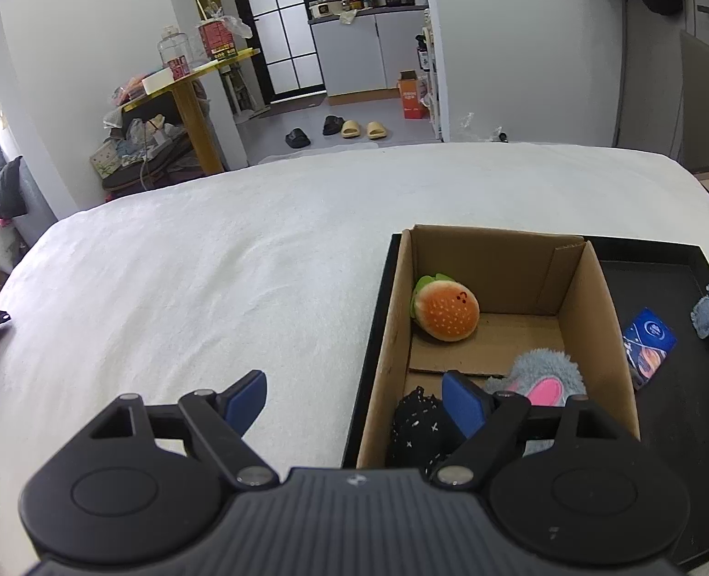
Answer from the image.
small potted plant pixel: no small potted plant in this image
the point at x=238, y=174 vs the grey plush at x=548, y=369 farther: the point at x=238, y=174
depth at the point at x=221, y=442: 6.8 centimetres
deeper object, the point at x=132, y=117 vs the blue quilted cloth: no blue quilted cloth in this image
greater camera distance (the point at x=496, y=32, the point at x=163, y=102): the point at x=163, y=102
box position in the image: x=584, y=304
